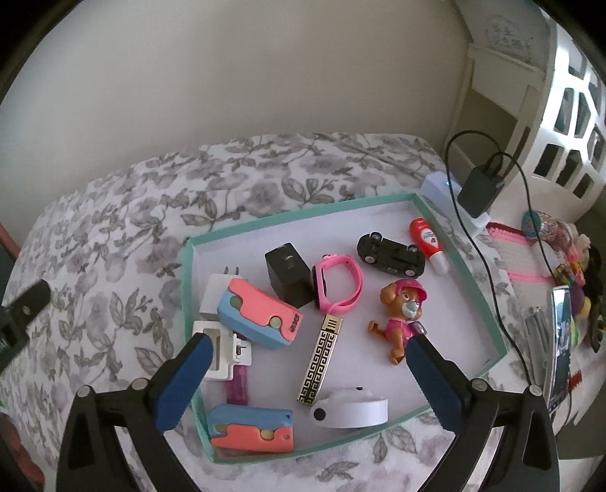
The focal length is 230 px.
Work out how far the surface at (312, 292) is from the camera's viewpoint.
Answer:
about 21.3cm
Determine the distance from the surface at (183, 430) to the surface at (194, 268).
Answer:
about 17.3cm
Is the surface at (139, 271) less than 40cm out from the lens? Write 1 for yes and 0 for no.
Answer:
1
